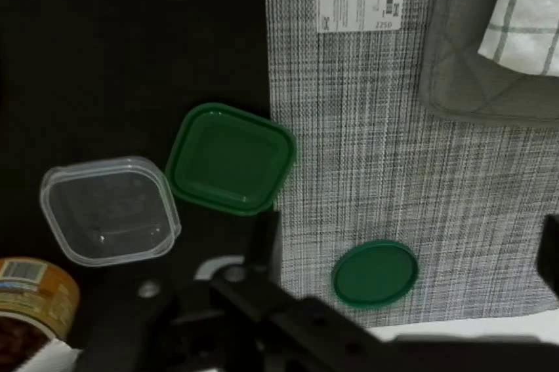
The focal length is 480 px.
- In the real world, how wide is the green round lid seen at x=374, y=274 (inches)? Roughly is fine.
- About 3 in
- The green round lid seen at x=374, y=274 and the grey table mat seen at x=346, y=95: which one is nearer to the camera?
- The grey table mat
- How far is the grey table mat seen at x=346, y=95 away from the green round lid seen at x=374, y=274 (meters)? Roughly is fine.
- About 0.20 m
